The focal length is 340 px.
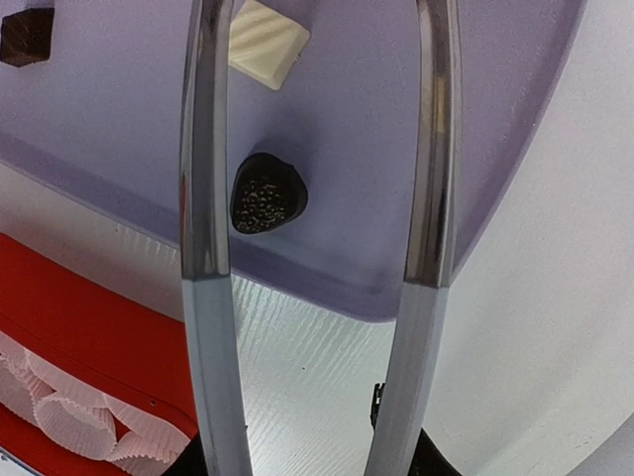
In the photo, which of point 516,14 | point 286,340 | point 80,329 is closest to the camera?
point 516,14

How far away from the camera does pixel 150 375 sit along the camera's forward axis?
0.420 feet

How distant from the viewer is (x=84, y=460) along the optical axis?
20.1cm

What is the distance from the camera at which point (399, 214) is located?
0.462ft

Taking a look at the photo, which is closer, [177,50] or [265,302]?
[177,50]

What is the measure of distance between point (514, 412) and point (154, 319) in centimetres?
24.6

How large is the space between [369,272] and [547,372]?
15.6 cm

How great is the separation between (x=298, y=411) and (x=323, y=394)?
0.022 meters

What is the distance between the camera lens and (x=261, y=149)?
13.2cm

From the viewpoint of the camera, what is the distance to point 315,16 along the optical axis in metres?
0.111

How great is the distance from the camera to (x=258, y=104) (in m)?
0.125

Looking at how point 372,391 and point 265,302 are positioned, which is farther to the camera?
point 372,391

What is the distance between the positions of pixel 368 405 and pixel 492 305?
0.094m

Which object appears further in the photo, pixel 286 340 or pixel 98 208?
pixel 286 340

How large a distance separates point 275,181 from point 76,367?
0.373 ft

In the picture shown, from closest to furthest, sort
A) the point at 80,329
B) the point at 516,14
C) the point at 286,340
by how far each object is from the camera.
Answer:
the point at 516,14 < the point at 80,329 < the point at 286,340

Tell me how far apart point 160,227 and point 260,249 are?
0.147 feet

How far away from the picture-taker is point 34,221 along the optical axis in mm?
148

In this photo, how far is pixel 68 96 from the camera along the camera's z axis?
0.400ft

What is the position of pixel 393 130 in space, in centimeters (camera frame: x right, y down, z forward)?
(3.3, -4.3, 12.7)

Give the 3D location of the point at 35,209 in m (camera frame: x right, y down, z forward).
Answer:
(-0.152, -0.016, 0.145)

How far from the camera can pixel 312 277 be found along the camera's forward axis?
151mm

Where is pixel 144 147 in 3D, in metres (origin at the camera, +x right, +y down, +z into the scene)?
(-0.072, -0.039, 0.132)
